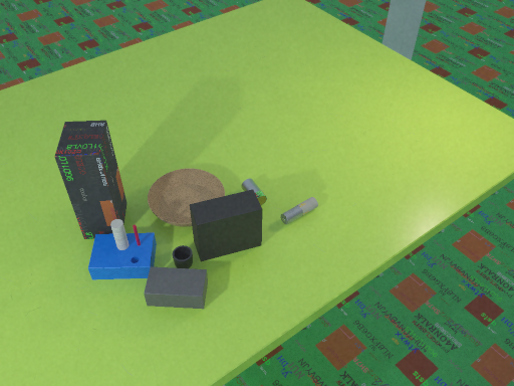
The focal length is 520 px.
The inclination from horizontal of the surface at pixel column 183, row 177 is 57°.
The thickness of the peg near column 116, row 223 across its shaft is 1.9cm.
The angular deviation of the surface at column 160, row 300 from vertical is 0°.
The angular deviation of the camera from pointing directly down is 44°.
